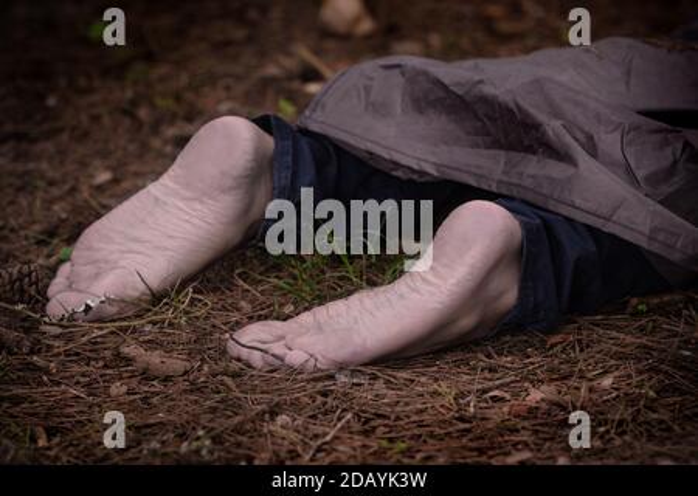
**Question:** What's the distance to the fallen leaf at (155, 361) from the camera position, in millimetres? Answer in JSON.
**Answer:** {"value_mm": 999}

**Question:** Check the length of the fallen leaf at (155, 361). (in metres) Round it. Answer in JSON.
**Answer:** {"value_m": 0.06}

